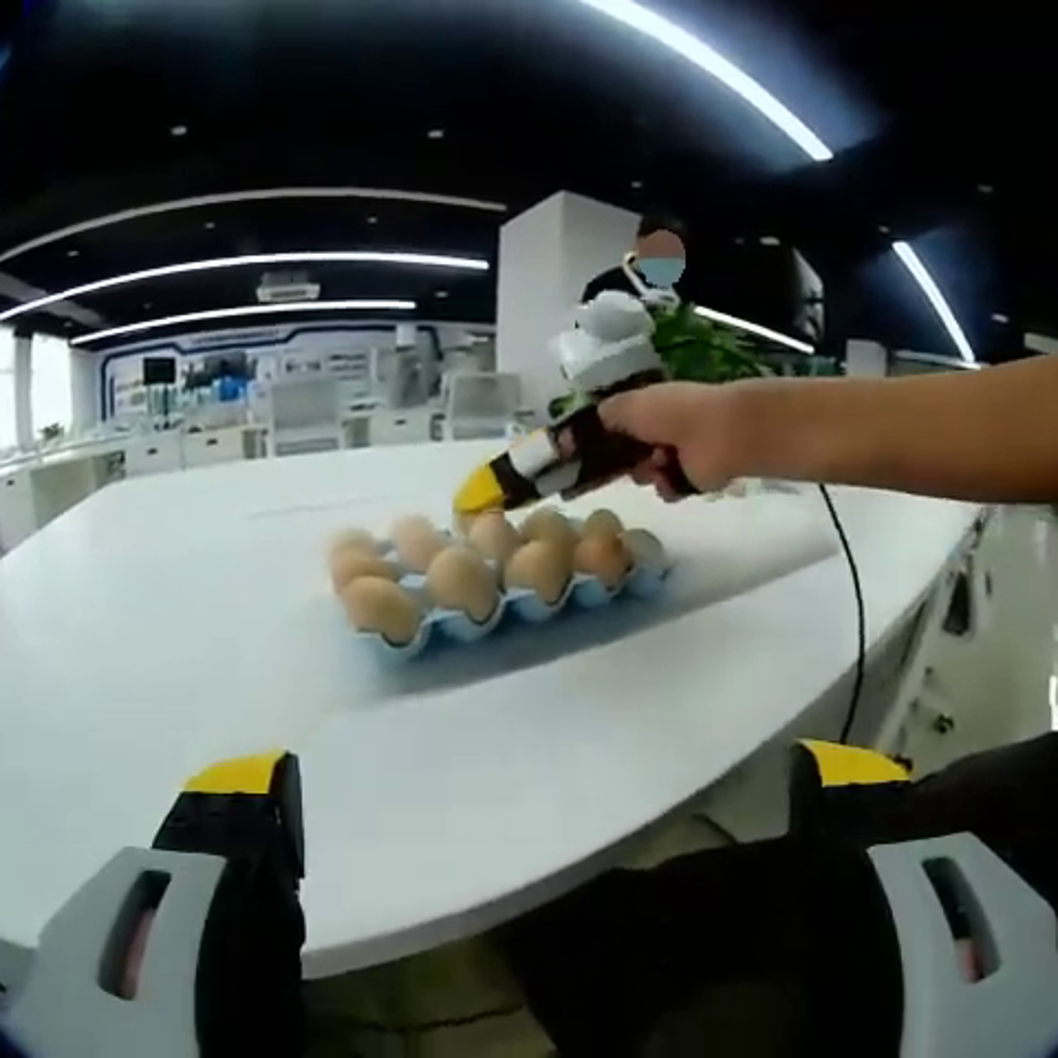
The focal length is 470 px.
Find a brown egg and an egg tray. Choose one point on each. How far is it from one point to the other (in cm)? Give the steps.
Brown egg: pixel (538, 567), depth ≈ 28.9 cm
Egg tray: pixel (519, 607), depth ≈ 29.3 cm
Difference across the image ≈ 2.8 cm
Depth difference = 29.3 - 28.9 = 0.4 cm
Distance = sqrt(difference across the image^2 + depth difference^2) = sqrt(2.8^2 + 0.4^2) = 2.8 cm
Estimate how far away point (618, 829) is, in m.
0.162
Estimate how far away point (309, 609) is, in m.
0.327
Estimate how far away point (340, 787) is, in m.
0.173
